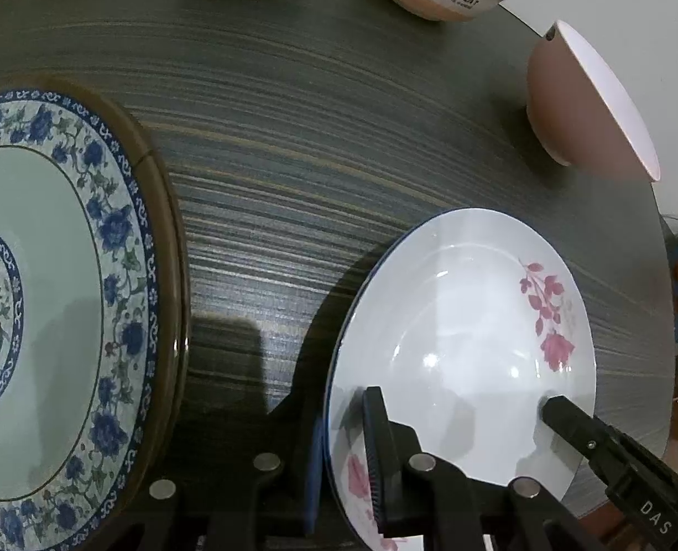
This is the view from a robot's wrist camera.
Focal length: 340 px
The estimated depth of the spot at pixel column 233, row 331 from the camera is 13 cm.
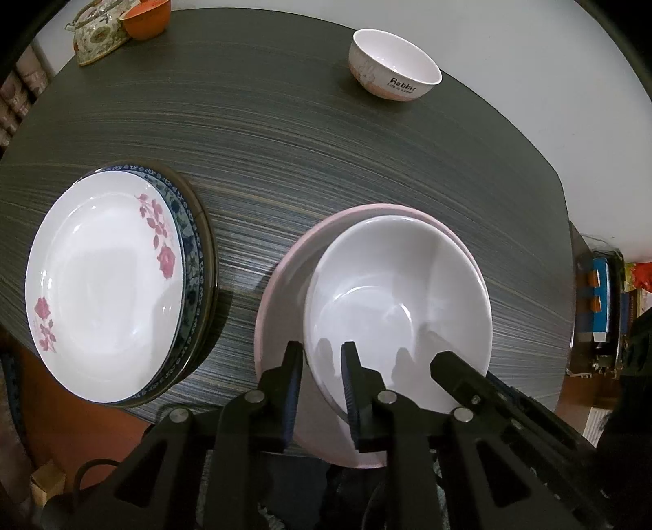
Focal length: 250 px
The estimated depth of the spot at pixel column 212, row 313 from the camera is 16 cm.
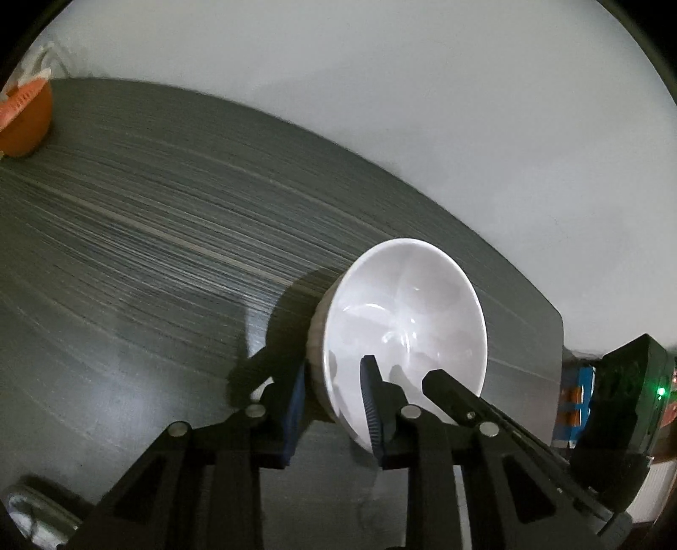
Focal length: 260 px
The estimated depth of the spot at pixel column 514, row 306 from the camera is 32 cm.
